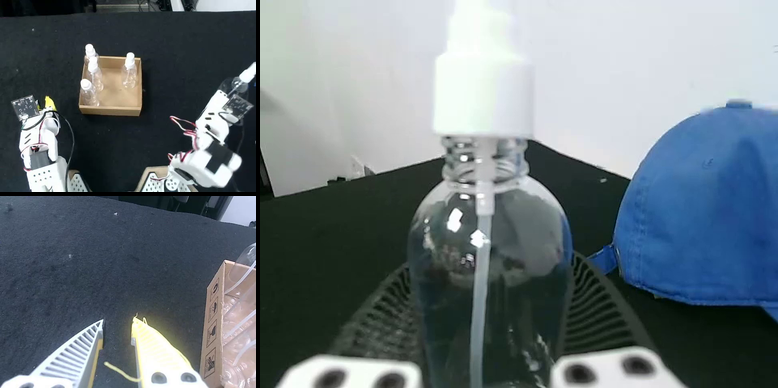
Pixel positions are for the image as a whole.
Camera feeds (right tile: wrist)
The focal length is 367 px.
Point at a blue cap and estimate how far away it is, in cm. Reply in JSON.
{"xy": [701, 213], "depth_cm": 20.5}
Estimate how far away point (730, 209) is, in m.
0.20
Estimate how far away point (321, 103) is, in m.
1.41
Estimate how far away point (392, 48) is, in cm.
83.0
